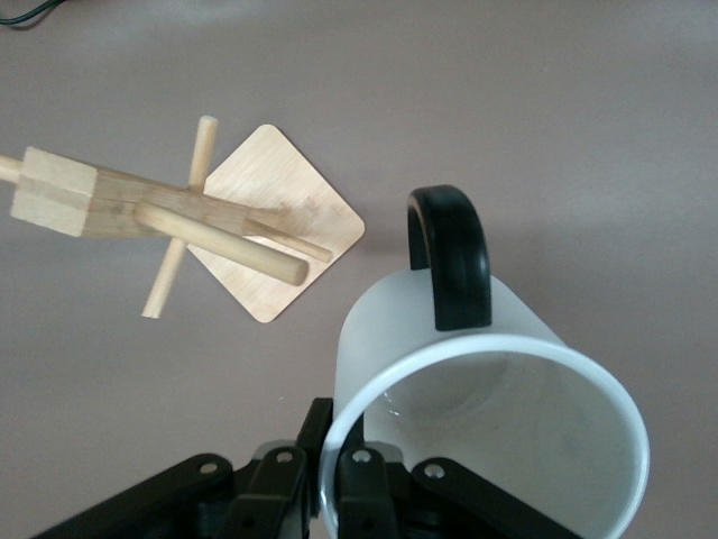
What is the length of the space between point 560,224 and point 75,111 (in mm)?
553

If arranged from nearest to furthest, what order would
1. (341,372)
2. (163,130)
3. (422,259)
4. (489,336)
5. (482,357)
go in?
(489,336), (341,372), (422,259), (482,357), (163,130)

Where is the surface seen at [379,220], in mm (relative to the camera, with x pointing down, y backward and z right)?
(-60, -486, 19)

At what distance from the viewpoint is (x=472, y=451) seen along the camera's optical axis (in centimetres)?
18.5

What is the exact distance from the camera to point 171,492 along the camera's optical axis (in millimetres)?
101

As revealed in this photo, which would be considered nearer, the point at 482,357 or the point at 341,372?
the point at 341,372

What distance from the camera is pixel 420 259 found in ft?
0.544

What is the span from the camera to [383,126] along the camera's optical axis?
0.478m

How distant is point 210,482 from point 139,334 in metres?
0.447

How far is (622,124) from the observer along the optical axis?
0.479 metres

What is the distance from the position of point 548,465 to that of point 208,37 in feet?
1.675

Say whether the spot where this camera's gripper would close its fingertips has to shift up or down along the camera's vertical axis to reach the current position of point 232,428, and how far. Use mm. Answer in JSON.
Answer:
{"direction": "down", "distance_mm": 117}

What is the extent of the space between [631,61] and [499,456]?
0.492 m

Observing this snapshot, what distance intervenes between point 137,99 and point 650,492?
0.744 m

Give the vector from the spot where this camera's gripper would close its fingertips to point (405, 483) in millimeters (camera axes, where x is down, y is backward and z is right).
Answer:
(-7, 51, 22)

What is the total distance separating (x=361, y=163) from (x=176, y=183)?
0.680ft

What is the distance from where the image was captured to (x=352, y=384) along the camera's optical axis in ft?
0.401

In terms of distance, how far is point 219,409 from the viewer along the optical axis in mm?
503

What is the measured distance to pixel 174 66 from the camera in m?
0.472

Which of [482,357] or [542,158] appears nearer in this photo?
[482,357]

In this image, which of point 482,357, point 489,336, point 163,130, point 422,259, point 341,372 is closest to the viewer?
point 489,336

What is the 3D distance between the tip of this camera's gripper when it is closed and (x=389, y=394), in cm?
4.6

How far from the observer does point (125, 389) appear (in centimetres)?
50.0

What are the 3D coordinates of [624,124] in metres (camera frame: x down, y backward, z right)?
(-0.167, -0.479, 0.291)

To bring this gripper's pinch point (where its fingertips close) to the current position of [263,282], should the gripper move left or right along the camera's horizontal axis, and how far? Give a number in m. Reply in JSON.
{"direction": "left", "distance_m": 0.099}

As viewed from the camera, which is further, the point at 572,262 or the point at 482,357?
the point at 572,262

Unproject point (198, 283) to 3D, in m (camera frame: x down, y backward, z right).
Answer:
(0.010, -0.492, -0.186)
